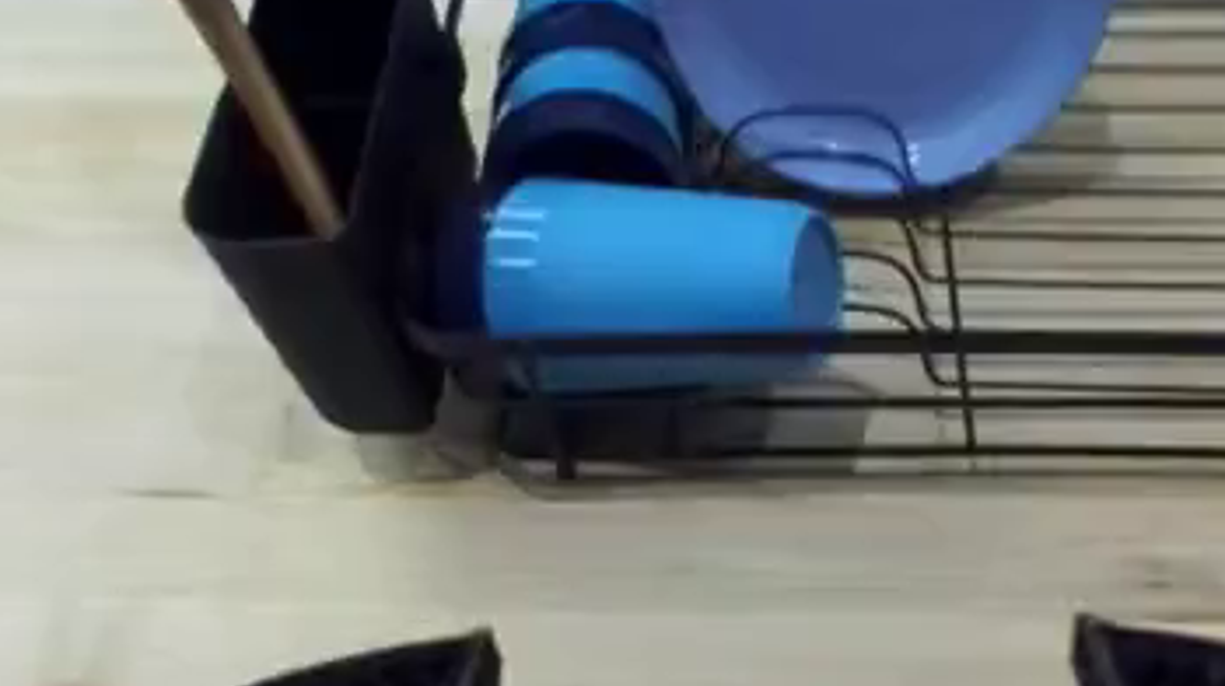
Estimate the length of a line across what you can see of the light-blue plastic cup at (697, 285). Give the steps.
True span ~ 12.4 cm
Edges: (460, 285), (841, 285)
Span in the image = 841 - 460 = 381 px
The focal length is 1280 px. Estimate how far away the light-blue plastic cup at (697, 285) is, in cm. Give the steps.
Distance = focal length * true span / span in the image = 1280 * 12.4 / 381 = 41.7 cm
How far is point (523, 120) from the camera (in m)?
0.451
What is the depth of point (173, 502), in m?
0.476
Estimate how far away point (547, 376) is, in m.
0.421
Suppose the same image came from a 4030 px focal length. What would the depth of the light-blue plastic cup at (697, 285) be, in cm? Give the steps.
Distance = focal length * true span / span in the image = 4030 * 12.4 / 381 = 131.2 cm
